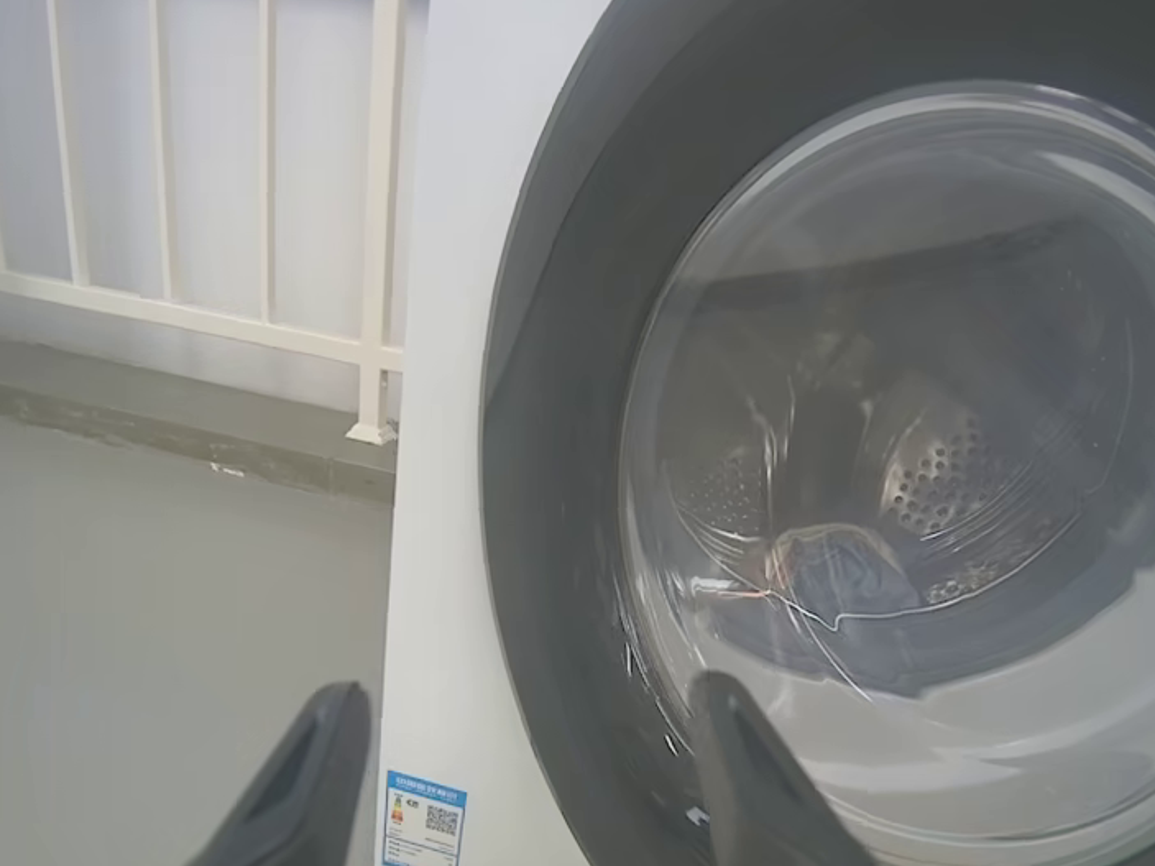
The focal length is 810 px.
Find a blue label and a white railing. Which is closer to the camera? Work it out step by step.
Blue label: pixel (423, 824), depth: about 62.9 cm
White railing: pixel (158, 163), depth: about 111.6 cm
Depths: 62.9 < 111.6
Closer: blue label
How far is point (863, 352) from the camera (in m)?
0.445
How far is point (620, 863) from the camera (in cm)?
43.9
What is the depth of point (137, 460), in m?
1.266
